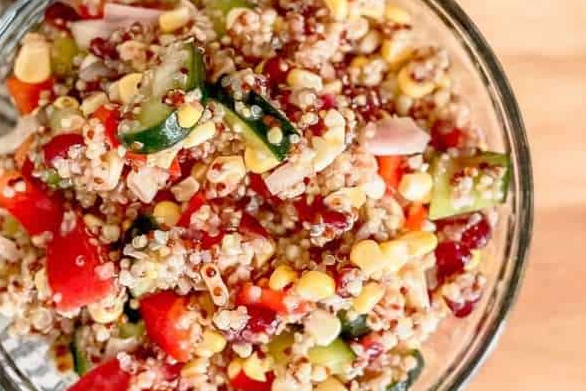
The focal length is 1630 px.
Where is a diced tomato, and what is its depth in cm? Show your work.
Pixel: (76, 269)
Opposite edges: (76, 217), (81, 306)
Size in pixels = √((81 - 76)² + (306 - 217)²) = 89 px
Physical size ≈ 2.3 cm
Distance = focal length · physical size / size in pixels = 1630 · 2.3 / 89 = 42.1 cm
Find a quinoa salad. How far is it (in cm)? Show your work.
Pixel: (236, 209)
Opposite edges: (8, 317), (460, 97)
Size in pixels = √((460 - 8)² + (317 - 97)²) = 503 px
Physical size ≈ 13.1 cm
Distance = focal length · physical size / size in pixels = 1630 · 13.1 / 503 = 42.5 cm
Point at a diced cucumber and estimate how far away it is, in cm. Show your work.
Pixel: (153, 107)
Opposite edges: (140, 152), (195, 44)
Size in pixels = √((195 - 140)² + (152 - 44)²) = 121 px
Physical size ≈ 3.1 cm
Distance = focal length · physical size / size in pixels = 1630 · 3.1 / 121 = 41.8 cm
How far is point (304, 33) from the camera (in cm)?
43.7
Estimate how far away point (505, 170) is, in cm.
43.7
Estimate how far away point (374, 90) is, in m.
0.447
